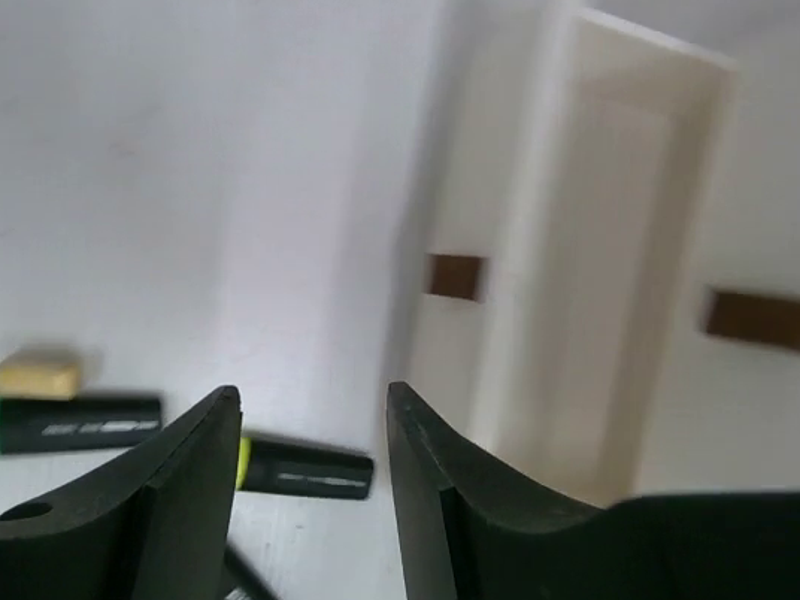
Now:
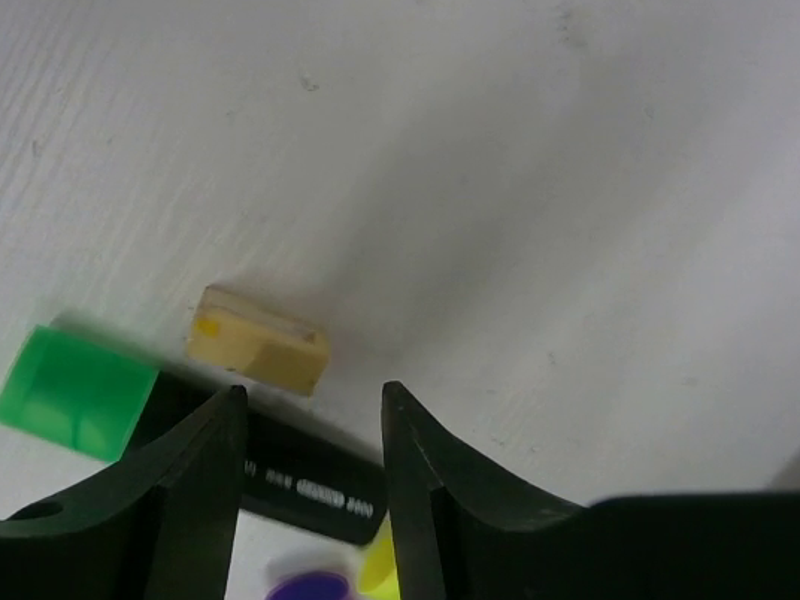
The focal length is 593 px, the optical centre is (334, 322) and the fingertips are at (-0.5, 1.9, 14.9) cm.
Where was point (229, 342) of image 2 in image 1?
[20, 377]
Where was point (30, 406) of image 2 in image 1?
out of view
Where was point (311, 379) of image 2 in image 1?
[71, 389]
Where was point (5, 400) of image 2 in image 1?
out of view
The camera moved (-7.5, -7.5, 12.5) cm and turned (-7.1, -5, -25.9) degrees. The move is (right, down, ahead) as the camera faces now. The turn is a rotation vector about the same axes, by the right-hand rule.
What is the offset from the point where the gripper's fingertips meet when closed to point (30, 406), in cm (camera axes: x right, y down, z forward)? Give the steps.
Match in image 1: out of view, so can't triangulate
Estimated depth ≈ 14.1 cm
Right of the camera = (x - centre x) · depth / focal length = (30 - 334) · 14.1 / 593 = -7.2 cm
Down from the camera = (y - centre y) · depth / focal length = (406 - 322) · 14.1 / 593 = 2.0 cm
Offset = (right, down, depth) - fingertips = (-7.2, 2.0, 14.1) - (-0.5, 1.9, 14.9) = (-6.7, 0.1, -0.8) cm
Between the fingers? no
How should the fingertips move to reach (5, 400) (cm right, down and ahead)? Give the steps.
Match in image 1: out of view, so can't triangulate
Estimated depth ≈ 14.0 cm
Right of the camera = (x - centre x) · depth / focal length = (5 - 334) · 14.0 / 593 = -7.8 cm
Down from the camera = (y - centre y) · depth / focal length = (400 - 322) · 14.0 / 593 = 1.8 cm
Offset = (right, down, depth) - fingertips = (-7.8, 1.8, 14.0) - (-0.5, 1.9, 14.9) = (-7.3, -0.1, -0.9) cm
Between the fingers? no
